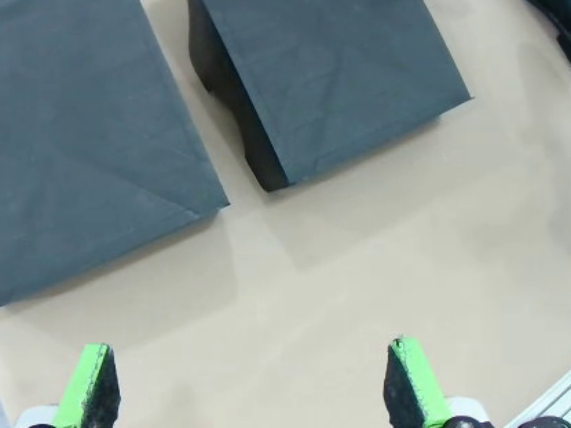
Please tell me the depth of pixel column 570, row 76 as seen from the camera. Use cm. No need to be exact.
59

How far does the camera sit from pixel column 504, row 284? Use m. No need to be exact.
0.48

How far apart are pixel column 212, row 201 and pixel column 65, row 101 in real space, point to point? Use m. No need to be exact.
0.14

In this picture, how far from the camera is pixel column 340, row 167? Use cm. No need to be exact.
48

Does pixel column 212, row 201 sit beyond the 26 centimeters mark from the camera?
yes

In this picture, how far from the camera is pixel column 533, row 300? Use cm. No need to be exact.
49

